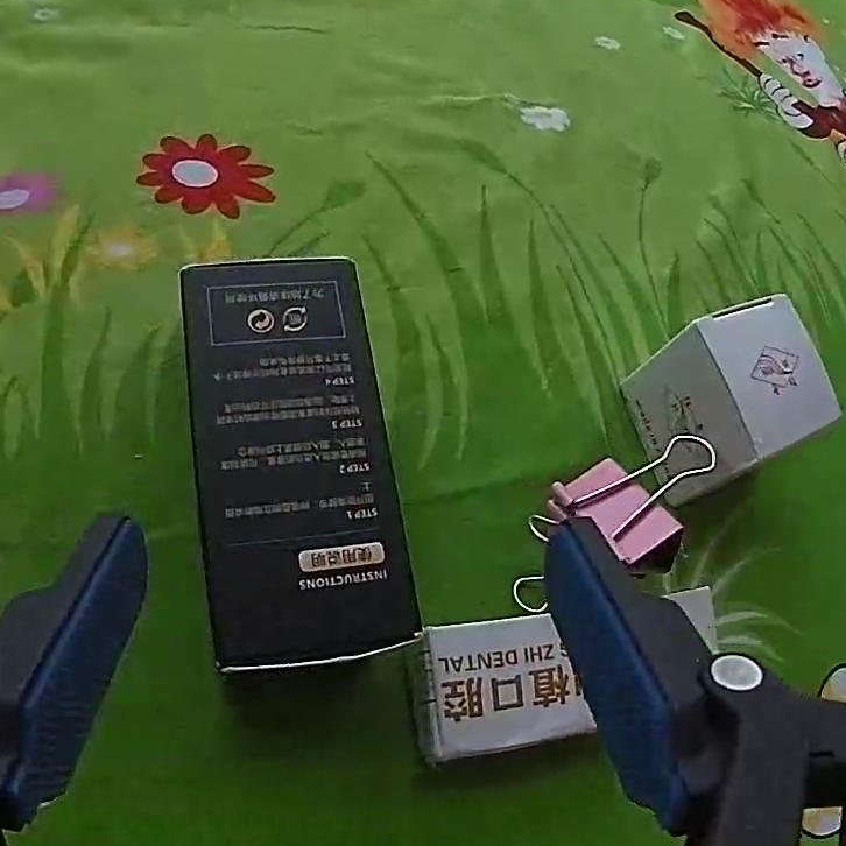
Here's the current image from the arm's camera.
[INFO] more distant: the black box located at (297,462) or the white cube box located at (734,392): The white cube box
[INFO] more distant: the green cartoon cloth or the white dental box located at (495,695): The green cartoon cloth
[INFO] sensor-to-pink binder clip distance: 16.0 cm
